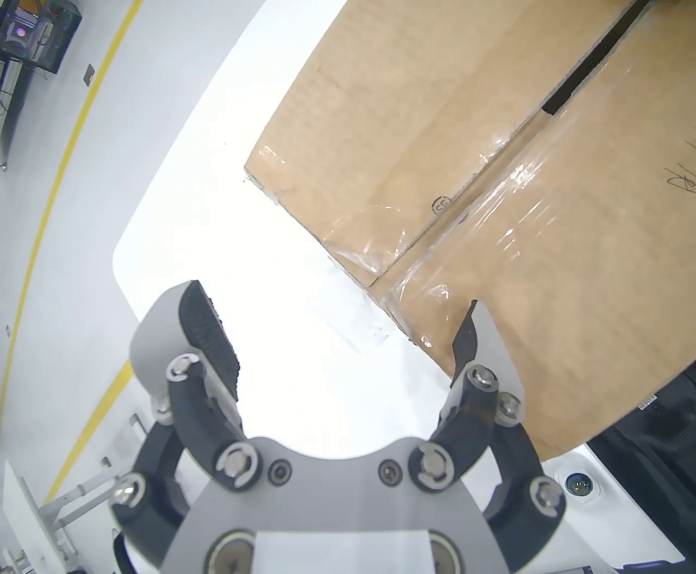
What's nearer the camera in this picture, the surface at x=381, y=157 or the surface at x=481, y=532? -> surface at x=481, y=532
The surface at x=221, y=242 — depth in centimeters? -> 39.6
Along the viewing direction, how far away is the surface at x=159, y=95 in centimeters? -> 121.0
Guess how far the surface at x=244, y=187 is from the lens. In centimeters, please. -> 37.0
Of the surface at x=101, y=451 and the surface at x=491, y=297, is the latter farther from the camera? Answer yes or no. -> No.
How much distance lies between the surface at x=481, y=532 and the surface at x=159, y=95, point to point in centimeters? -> 179.4
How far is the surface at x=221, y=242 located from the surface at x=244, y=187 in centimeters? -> 9.1
